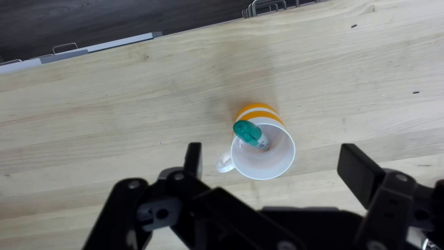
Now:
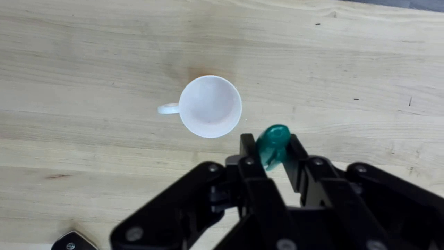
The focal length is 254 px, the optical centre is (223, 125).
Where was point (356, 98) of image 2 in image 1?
[415, 91]
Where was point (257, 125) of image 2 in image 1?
[306, 145]
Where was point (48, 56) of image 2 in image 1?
[99, 135]
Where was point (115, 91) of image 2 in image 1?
[164, 148]
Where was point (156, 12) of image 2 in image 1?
[179, 68]
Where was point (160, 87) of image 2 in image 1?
[203, 135]
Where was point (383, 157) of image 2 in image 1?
out of view
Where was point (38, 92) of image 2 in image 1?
[102, 166]
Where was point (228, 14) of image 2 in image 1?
[250, 47]
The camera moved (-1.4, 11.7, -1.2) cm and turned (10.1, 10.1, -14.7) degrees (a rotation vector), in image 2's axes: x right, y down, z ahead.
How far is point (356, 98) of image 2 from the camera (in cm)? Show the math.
Match in image 1: (415, 91)
Lens distortion: small
With the camera's turn undone = (415, 91) rotated by (-10.1, -10.1, 14.7) degrees = (350, 176)
Disparity in y = 176 − 98 = 78 px
Pixels from centre = 176 − 125 = 51 px
Depth = (focal length × move down − pixels from centre × move ahead) / disparity = (254 × 11.7 − 51 × (-1.2)) / 78 = (2971.8 − (-61.2)) / 78 = 3033 / 78 = 38.9 cm
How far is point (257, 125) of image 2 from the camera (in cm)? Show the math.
Match in image 1: (306, 145)
Lens distortion: small
With the camera's turn undone = (306, 145) rotated by (-10.1, -10.1, 14.7) degrees = (248, 204)
Disparity in y = 204 − 125 = 79 px
Pixels from centre = 204 − 125 = 79 px
Depth = (focal length × move down − pixels from centre × move ahead) / disparity = (254 × 11.7 − 79 × (-1.2)) / 79 = (2971.8 − (-94.8)) / 79 = 3066.6 / 79 = 38.8 cm
